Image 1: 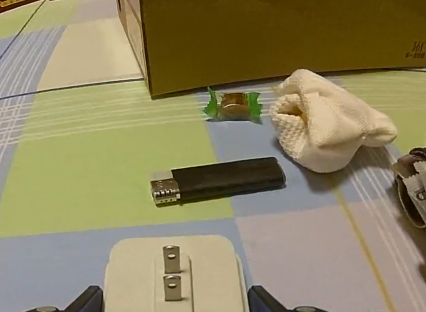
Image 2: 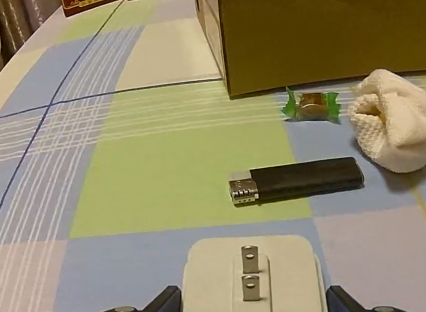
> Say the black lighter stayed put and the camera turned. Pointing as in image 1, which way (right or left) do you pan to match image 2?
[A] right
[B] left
B
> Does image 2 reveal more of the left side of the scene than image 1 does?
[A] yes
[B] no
A
